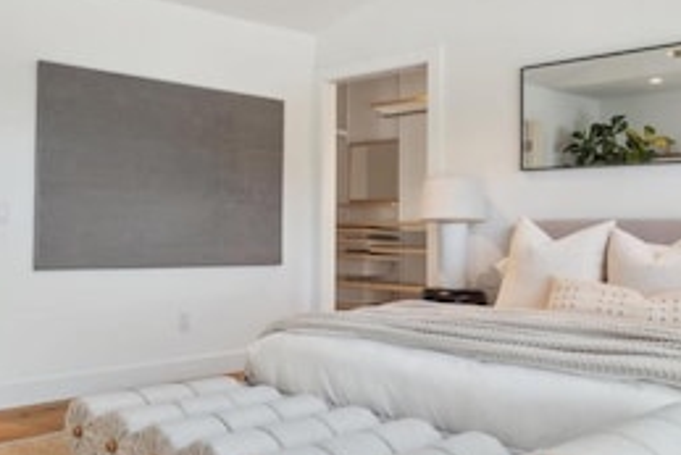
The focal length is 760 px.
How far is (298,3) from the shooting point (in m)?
5.14

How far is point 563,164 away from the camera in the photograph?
15.3 feet

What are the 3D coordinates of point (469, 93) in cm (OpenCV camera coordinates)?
(74, -83, 498)

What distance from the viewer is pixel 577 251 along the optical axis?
417 cm

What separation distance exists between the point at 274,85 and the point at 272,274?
1360 mm

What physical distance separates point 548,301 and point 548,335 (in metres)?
1.23

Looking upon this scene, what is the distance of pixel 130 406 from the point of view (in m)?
2.45

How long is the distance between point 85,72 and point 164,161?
0.77 m

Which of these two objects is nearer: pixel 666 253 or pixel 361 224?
pixel 666 253

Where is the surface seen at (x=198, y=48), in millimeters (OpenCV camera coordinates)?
(-954, -1185, 4903)

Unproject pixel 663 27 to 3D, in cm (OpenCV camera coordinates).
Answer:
(158, -103, 437)

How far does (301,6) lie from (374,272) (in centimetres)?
282

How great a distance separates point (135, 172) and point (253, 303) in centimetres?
137

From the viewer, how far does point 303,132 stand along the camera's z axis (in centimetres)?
568

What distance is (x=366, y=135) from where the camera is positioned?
7393 mm

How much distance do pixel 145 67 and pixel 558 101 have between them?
94.8 inches

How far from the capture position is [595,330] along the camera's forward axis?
2894 mm

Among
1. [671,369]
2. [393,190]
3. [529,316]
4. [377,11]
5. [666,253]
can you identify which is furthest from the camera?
[393,190]

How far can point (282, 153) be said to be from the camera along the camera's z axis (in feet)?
18.2

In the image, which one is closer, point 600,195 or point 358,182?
point 600,195

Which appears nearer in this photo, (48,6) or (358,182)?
(48,6)

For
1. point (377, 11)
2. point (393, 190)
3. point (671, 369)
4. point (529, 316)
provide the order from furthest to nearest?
point (393, 190), point (377, 11), point (529, 316), point (671, 369)

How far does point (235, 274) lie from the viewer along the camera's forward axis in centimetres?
522
